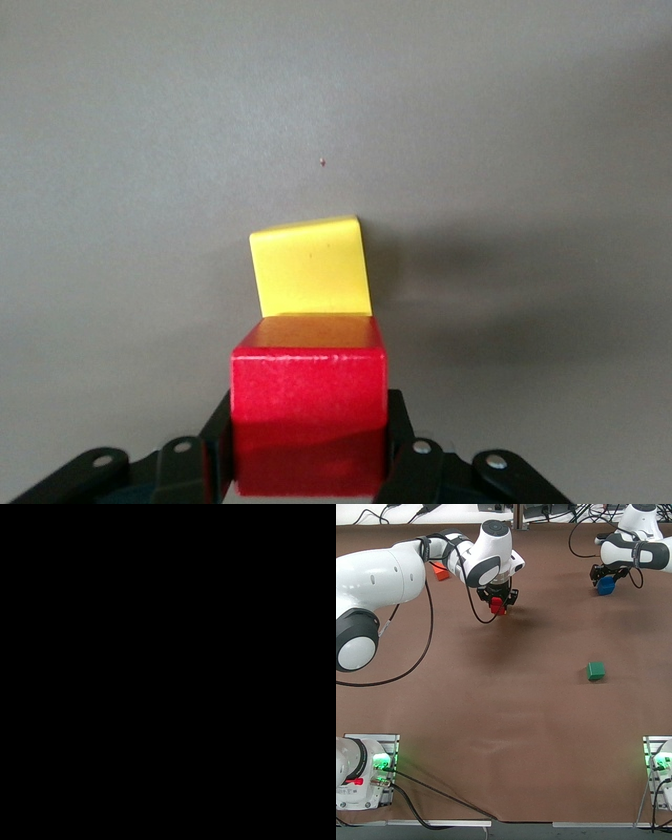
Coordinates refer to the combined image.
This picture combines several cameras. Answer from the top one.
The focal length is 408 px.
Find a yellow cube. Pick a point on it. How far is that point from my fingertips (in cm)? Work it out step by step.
Where the fingertips would meet: pixel (313, 410), depth ≈ 16.4 cm
Yellow cube: pixel (311, 269), depth ≈ 17.6 cm
Forward = object depth − fingertip depth = 17.6 − 16.4 = 1.2 cm
Right of the fingertips ≈ -0.2 cm
Down from the fingertips ≈ -5.7 cm
Distance = √(forward² + right² + down²) = √(1.2² + (-0.2)² + (-5.7)²) = 5.8 cm
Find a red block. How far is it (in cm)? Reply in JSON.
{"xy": [309, 404], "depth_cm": 12.9}
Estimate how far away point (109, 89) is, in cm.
21.3
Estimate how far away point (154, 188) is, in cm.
22.1
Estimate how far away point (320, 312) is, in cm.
18.0
